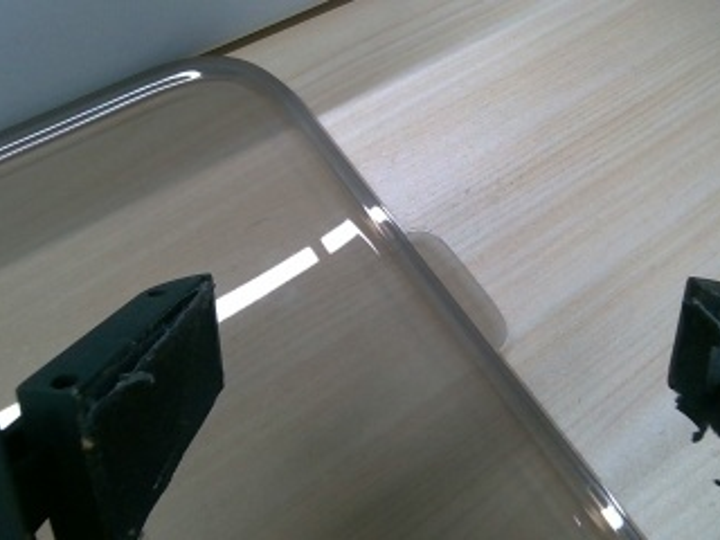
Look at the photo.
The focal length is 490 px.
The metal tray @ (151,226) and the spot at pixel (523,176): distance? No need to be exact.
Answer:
120 mm.
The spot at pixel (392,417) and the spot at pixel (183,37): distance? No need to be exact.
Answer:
140 mm.
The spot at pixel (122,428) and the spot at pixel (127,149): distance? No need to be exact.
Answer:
126 mm.
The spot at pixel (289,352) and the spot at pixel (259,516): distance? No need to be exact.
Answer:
41 mm.
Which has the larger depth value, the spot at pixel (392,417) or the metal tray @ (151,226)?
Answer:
The metal tray @ (151,226).
